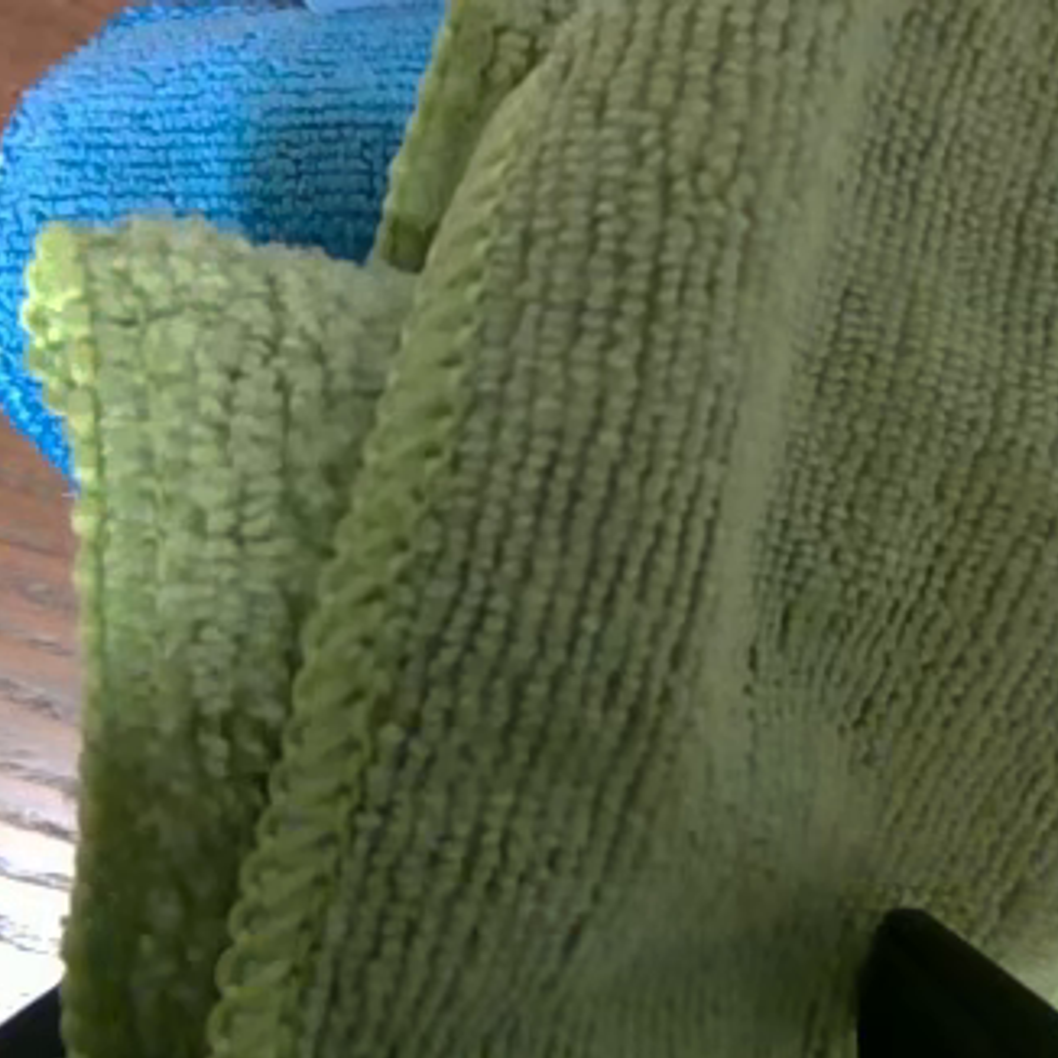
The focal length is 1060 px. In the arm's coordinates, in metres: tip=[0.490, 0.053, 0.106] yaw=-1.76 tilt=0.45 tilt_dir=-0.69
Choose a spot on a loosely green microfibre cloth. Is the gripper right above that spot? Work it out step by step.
Loosely green microfibre cloth: pixel (871, 520)
Where the gripper would land: (525, 958)
Error right in the image ~ 0.028 m
Error up in the image ~ 0.040 m
Image right, in the arm's axes = (cos(yaw), sin(yaw)) = (cos(-1.76), sin(-1.76)) = (-0.188, -0.982)
Image up, in the arm's axes = (-sin(yaw), cos(yaw)) = (0.982, -0.188)
Move = error right * image right + error up * image up = 0.028 * (-0.188, -0.982) + 0.040 * (0.982, -0.188) = (0.034, -0.035) m
Goal = tip + move = (0.490, 0.053) + (0.034, -0.035) = (0.524, 0.018) m
Distance to move = sqrt(0.034**2 + (-0.035)**2) = 0.049 m
Lined up (within 0.02 m)? 0.049 >= 0.02, so no
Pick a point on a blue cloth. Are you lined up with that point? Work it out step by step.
Blue cloth: pixel (222, 115)
Where the gripper would land: (525, 958)
Error right in the image ~ -0.026 m
Error up in the image ~ 0.077 m
Image right, in the arm's axes = (cos(yaw), sin(yaw)) = (cos(-1.76), sin(-1.76)) = (-0.188, -0.982)
Image up, in the arm's axes = (-sin(yaw), cos(yaw)) = (0.982, -0.188)
Move = error right * image right + error up * image up = -0.026 * (-0.188, -0.982) + 0.077 * (0.982, -0.188) = (0.081, 0.011) m
Goal = tip + move = (0.490, 0.053) + (0.081, 0.011) = (0.571, 0.064) m
Distance to move = sqrt(0.081**2 + 0.011**2) = 0.082 m
Lined up (within 0.02 m)? 0.082 >= 0.02, so no
